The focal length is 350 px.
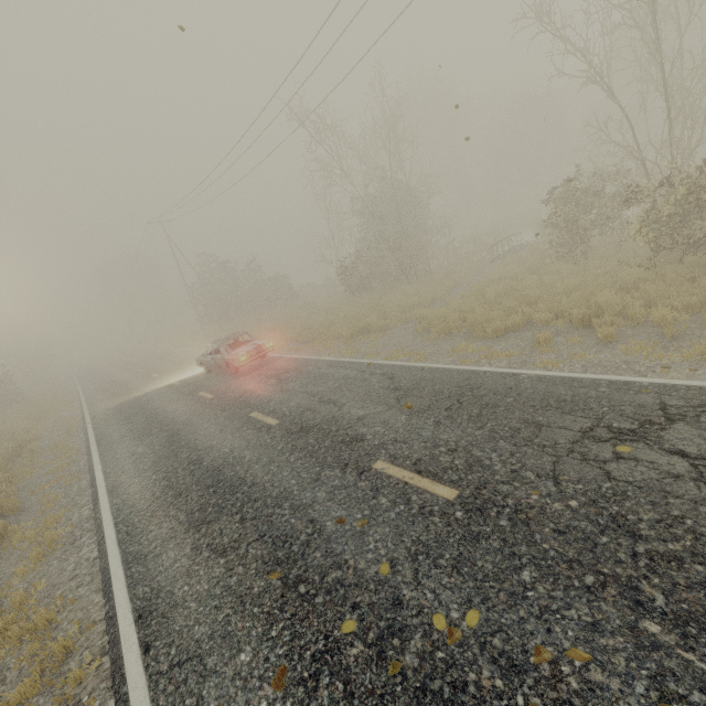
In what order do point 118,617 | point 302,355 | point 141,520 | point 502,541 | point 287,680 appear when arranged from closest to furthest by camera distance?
point 287,680, point 502,541, point 118,617, point 141,520, point 302,355

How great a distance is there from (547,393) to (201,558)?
596 centimetres

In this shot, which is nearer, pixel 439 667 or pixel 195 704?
pixel 439 667

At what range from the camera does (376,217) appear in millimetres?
23000

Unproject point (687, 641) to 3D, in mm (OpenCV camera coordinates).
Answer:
(2341, 2017, 2469)

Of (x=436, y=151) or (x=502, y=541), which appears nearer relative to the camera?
(x=502, y=541)

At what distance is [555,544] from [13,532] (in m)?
10.9

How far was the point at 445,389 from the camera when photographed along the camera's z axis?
24.0 ft

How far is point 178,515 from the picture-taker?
20.2 feet

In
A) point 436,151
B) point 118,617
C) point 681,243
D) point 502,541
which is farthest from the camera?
point 436,151

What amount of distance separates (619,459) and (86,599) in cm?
753

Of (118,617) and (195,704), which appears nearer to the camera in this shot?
(195,704)

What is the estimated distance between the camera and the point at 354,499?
498cm

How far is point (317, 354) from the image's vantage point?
14.1 meters

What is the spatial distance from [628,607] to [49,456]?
55.7ft

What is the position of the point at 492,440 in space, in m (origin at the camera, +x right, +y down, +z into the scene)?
(2.06, 1.29, 5.21)

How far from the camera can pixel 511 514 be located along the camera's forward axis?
3895 mm

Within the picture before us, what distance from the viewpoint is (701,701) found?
220 centimetres

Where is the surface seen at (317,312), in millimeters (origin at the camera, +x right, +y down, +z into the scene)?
(-2439, -2739, 24016)

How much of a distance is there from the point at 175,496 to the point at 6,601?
9.35ft

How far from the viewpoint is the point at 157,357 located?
93.7 feet
